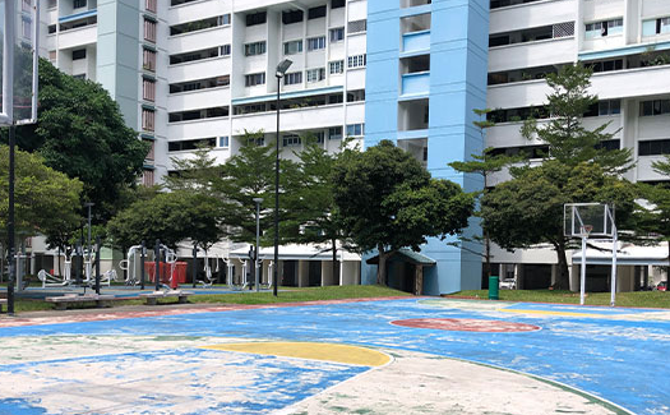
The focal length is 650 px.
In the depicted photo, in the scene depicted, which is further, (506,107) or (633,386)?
(506,107)

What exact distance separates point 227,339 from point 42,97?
31.7 metres

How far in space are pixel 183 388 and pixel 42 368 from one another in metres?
2.81

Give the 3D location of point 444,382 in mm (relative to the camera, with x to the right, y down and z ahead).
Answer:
(1561, 2487, 9165)

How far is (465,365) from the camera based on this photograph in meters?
10.7

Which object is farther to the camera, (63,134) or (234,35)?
(234,35)

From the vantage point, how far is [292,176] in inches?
1693

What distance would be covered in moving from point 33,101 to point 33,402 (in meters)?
3.70

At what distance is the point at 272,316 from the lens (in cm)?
2056

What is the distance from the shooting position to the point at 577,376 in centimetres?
999

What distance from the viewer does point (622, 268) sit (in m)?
47.6

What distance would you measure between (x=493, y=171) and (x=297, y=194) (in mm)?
13111

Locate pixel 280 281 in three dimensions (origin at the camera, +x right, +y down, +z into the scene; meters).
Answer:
(-4.72, 6.41, 56.63)

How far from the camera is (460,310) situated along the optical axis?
78.8 ft

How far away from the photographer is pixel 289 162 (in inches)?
1714

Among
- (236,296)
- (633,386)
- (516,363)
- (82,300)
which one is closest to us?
(633,386)

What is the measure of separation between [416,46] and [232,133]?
19252 mm

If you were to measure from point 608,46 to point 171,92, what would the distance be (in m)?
39.5

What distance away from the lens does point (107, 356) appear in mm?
11234

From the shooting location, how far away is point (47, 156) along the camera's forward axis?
3854cm

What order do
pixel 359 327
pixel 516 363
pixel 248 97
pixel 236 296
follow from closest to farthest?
pixel 516 363 < pixel 359 327 < pixel 236 296 < pixel 248 97

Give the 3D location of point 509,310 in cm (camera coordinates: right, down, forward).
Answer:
(665, 393, 2445)

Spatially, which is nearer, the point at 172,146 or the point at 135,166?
the point at 135,166
